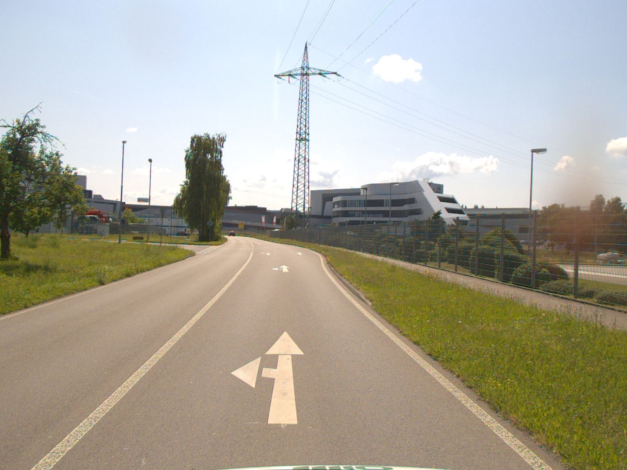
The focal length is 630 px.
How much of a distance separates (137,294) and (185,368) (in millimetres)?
9142

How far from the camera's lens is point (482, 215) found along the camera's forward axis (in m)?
22.2

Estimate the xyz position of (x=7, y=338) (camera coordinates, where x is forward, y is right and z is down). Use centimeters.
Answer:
(922, -447, 145)

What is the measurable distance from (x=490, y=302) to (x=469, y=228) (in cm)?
1090

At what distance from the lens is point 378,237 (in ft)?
143

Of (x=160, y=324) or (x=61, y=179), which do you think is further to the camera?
(x=61, y=179)

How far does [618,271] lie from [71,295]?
12519 mm

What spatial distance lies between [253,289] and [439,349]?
32.2ft

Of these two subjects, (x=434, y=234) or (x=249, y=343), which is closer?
(x=249, y=343)

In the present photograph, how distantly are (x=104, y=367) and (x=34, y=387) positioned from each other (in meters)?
1.08

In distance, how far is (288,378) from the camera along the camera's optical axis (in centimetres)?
678

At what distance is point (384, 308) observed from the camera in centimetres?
1264

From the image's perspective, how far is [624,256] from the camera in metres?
13.2

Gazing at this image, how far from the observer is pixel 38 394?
604cm

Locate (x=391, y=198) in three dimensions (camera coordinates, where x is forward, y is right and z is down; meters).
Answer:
(68.52, 8.41, -3.72)

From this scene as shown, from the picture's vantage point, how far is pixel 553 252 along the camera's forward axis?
16.5m

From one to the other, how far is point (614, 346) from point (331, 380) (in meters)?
3.68

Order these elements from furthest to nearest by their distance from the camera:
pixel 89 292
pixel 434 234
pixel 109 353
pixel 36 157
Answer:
pixel 434 234
pixel 36 157
pixel 89 292
pixel 109 353

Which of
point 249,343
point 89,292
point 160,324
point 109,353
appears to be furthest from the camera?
point 89,292

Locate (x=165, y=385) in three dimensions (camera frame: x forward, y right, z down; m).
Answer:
(6.38, -1.50, 1.45)

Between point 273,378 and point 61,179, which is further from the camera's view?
point 61,179

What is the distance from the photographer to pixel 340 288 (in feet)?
58.8

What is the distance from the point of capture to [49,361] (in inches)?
297
